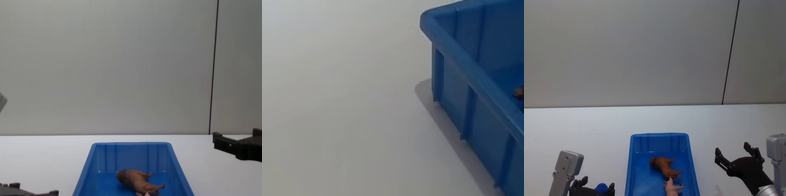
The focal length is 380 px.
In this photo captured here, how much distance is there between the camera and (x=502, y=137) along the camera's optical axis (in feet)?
0.713

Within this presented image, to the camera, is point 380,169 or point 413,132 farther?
point 413,132

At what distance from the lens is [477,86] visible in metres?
0.211

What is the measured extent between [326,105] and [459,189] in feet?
0.414

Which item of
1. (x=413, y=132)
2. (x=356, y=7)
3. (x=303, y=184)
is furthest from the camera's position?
(x=356, y=7)

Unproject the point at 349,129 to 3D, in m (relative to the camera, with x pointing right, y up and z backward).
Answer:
(-0.033, -0.024, -0.286)

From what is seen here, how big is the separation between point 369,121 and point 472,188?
9.4cm

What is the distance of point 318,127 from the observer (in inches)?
11.28

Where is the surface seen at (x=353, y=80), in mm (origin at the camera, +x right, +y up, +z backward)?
(-34, 15, -329)

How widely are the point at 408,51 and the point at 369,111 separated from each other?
3.50 inches

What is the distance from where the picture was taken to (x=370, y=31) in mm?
388

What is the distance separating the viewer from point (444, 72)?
276mm

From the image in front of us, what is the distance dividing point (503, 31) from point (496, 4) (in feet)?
0.082

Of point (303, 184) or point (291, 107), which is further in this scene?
point (291, 107)

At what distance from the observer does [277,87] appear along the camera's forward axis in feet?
1.055

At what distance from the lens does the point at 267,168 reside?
25.5 centimetres

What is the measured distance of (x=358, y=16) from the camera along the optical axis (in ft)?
1.344

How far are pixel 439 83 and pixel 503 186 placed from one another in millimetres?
91

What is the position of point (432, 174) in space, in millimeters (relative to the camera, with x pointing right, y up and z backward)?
(27, -53, -257)

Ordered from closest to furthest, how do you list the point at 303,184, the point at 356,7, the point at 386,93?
the point at 303,184
the point at 386,93
the point at 356,7

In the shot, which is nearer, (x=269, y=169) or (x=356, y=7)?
(x=269, y=169)

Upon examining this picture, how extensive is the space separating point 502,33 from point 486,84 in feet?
0.358

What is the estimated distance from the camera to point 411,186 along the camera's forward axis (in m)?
0.249
